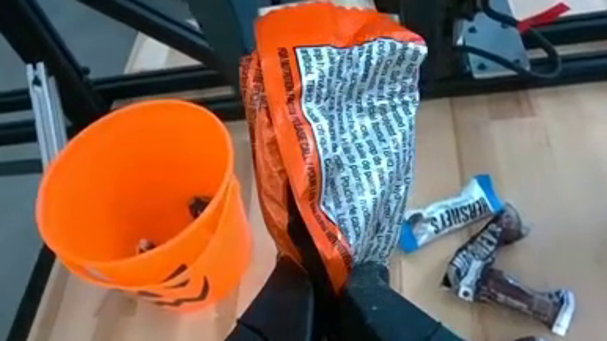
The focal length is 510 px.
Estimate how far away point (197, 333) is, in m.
0.409
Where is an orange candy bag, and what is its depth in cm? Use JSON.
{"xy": [337, 142], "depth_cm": 9.8}
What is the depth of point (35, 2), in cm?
45.4
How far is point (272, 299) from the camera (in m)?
0.084
